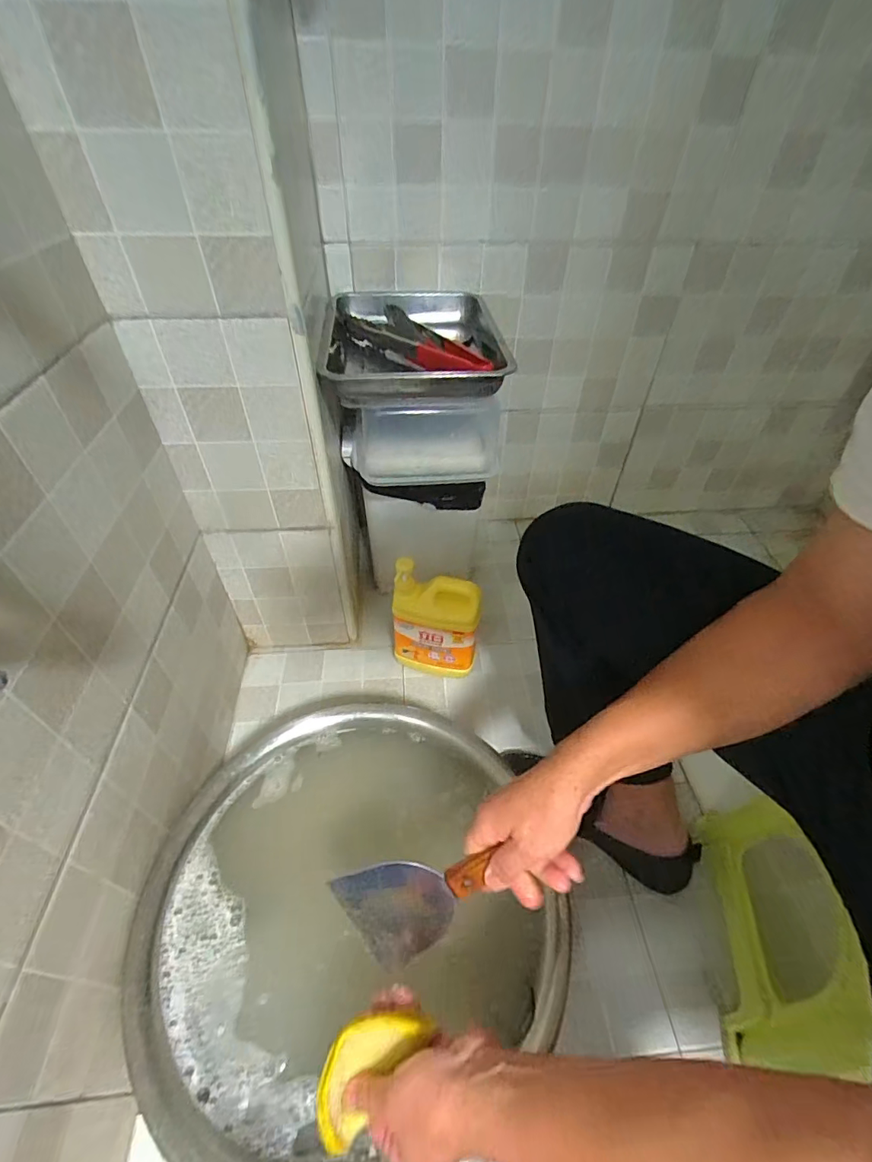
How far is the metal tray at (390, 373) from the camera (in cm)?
75.5
